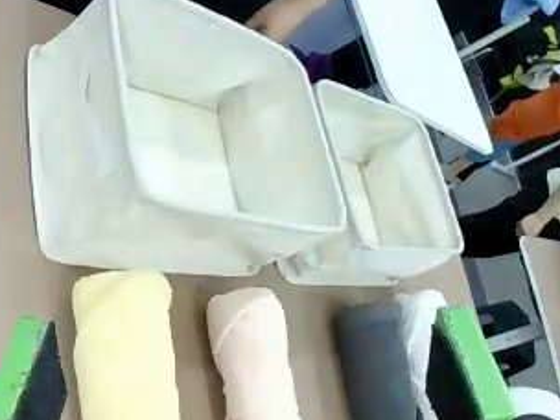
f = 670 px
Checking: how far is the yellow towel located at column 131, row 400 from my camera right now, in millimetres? 483 millimetres.
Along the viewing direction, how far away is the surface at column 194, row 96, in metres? 0.74 metres.
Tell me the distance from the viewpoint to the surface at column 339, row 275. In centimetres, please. 82 centimetres.
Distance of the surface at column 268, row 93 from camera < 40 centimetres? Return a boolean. False
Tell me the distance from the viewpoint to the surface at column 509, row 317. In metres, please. 2.53 metres.
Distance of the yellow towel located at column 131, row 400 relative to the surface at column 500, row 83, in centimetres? 464 centimetres.
